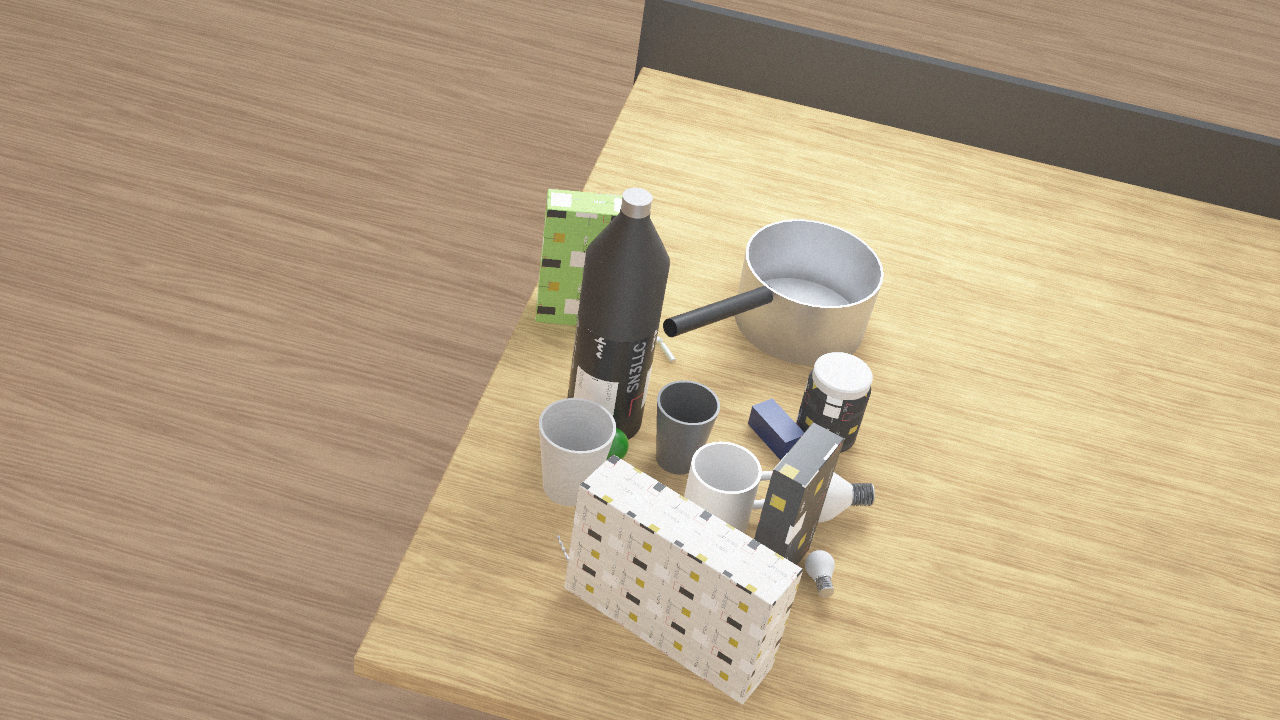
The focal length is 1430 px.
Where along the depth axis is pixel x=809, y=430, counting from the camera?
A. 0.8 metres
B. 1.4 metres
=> B. 1.4 metres
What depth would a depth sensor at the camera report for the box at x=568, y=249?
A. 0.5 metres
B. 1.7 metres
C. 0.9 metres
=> B. 1.7 metres
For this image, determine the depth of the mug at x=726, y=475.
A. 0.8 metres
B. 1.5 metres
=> B. 1.5 metres
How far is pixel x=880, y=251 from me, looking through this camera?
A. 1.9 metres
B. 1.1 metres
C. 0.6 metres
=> A. 1.9 metres
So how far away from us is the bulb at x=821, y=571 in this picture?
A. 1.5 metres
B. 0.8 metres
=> A. 1.5 metres
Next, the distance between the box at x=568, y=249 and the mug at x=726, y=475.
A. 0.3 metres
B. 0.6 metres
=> A. 0.3 metres
